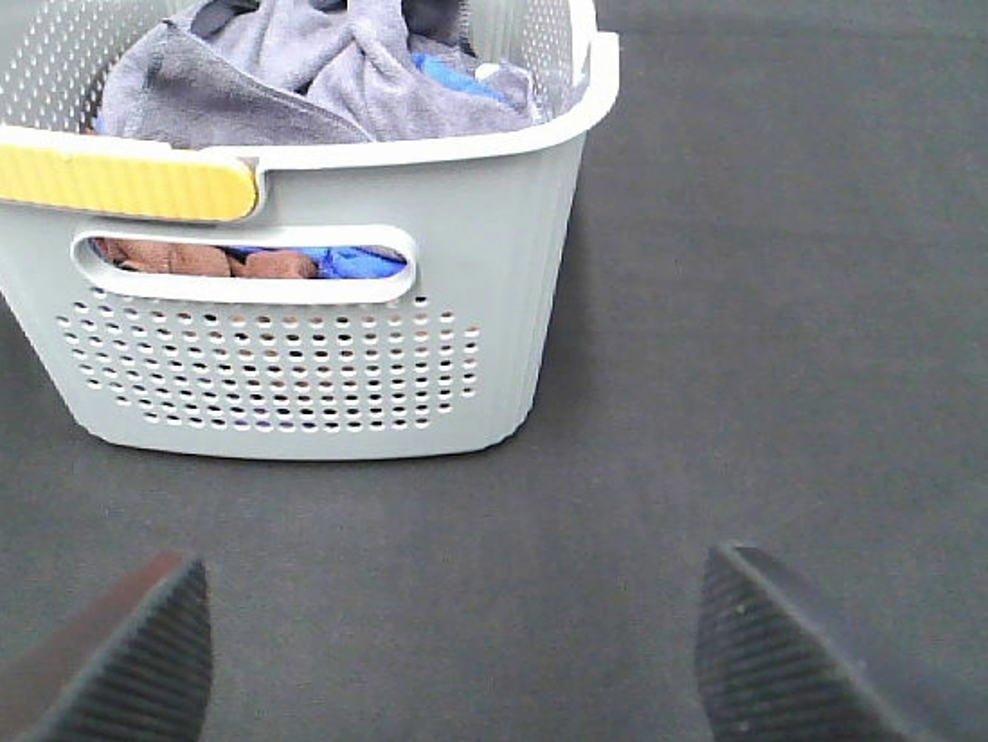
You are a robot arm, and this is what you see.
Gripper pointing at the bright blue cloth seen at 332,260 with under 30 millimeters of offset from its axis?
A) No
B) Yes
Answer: A
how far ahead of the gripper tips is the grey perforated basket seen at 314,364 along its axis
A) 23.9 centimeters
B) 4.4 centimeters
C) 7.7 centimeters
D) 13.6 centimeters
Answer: A
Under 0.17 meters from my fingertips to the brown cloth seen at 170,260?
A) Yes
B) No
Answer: B
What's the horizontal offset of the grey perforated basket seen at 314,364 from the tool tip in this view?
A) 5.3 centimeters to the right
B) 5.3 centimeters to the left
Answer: B
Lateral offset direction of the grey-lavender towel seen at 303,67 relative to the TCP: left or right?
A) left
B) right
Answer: A
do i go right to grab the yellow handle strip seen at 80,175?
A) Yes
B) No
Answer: B
